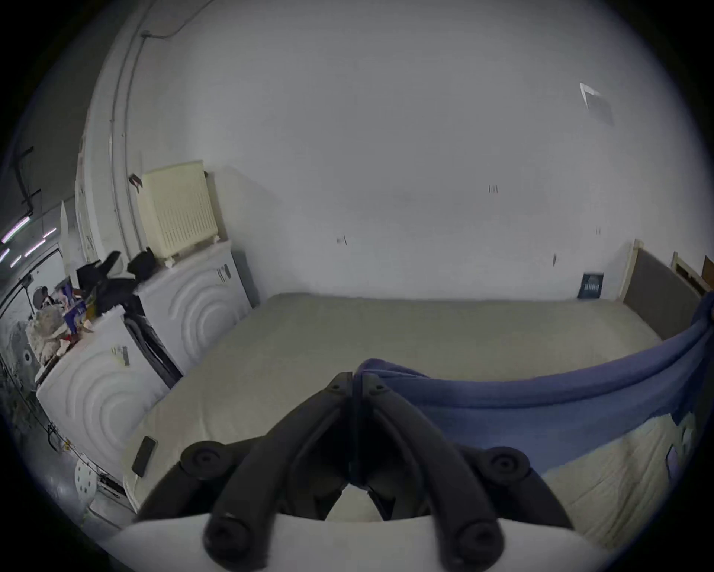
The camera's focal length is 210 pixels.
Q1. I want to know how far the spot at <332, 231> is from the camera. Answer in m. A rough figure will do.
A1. Depth: 0.92 m.

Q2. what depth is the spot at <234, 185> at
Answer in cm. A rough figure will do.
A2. It's about 95 cm away.

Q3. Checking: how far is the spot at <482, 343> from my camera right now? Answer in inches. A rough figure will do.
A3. The depth is 23 in.

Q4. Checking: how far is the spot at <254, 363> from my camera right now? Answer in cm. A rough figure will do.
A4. 63 cm, roughly.

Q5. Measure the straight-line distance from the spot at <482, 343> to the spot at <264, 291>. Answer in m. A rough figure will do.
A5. It comes to 1.18 m.

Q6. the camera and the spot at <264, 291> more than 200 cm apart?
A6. Nope.

